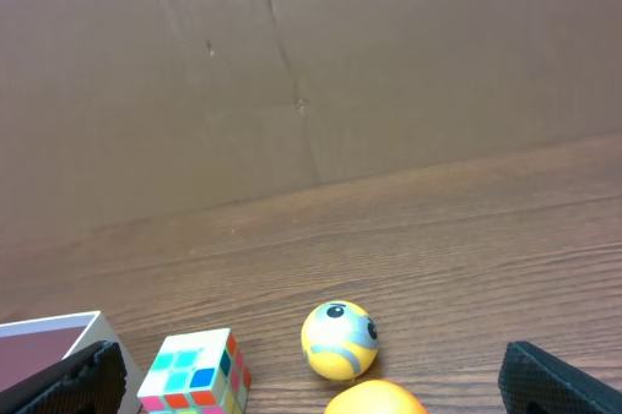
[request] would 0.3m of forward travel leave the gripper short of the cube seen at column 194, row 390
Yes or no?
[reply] No.
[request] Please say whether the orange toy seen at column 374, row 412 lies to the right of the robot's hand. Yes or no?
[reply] Yes.
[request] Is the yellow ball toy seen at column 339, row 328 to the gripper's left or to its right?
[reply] right
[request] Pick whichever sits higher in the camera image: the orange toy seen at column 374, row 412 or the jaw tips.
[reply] The jaw tips.
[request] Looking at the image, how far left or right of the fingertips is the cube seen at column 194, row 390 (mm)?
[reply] left: 75
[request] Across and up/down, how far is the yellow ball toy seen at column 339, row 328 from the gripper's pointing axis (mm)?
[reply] right: 22 and down: 115
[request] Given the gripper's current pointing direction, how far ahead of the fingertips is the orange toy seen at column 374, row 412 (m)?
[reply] 0.078
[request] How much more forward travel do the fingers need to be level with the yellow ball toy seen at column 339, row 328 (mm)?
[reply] 151
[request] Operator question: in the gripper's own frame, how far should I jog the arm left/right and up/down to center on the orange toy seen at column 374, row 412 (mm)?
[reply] right: 36 and down: 110
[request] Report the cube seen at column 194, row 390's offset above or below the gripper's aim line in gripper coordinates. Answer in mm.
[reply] down: 141
